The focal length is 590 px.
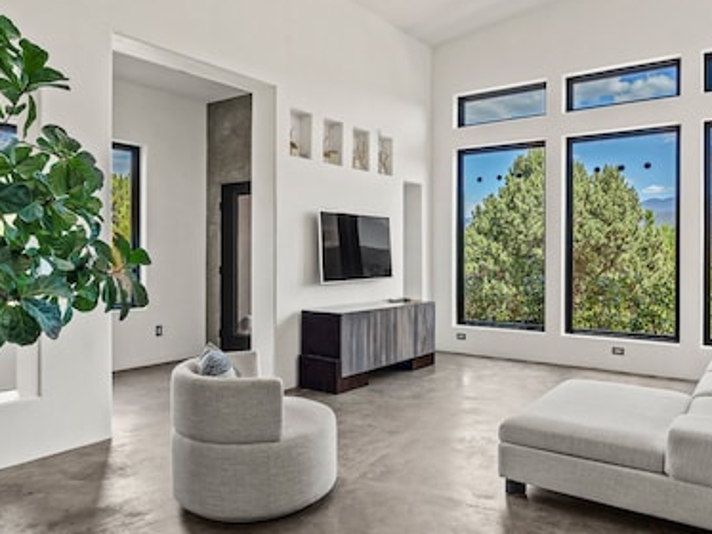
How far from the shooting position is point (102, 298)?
308 centimetres

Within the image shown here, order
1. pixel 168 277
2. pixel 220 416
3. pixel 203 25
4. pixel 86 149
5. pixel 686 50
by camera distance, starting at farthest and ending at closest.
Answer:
pixel 168 277 > pixel 686 50 > pixel 203 25 > pixel 86 149 > pixel 220 416

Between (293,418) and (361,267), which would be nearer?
(293,418)

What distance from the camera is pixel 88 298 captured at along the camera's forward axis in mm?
2952

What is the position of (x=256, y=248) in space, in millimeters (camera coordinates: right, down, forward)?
(-896, -169, 5377)

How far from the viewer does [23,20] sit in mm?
3542

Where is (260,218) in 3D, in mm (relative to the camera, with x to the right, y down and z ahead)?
(-858, -444, 5352)

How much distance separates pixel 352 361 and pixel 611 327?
294cm

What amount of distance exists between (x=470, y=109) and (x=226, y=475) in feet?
18.9

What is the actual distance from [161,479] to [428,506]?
1500 mm

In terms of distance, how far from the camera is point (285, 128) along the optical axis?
17.5 feet

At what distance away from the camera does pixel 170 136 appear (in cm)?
690

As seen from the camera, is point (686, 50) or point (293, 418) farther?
point (686, 50)

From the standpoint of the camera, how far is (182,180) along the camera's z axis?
23.1 ft

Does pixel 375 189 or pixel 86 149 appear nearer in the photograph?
pixel 86 149

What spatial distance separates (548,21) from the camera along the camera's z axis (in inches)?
255

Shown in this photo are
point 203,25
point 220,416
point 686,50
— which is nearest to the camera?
point 220,416

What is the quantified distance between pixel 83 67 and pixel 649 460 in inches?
155

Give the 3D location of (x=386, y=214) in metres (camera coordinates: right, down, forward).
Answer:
(0.35, -0.60, 6.62)

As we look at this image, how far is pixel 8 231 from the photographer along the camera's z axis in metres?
2.62

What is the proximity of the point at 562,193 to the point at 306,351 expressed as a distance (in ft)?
10.9

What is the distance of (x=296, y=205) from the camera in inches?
217

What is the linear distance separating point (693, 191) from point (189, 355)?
585cm
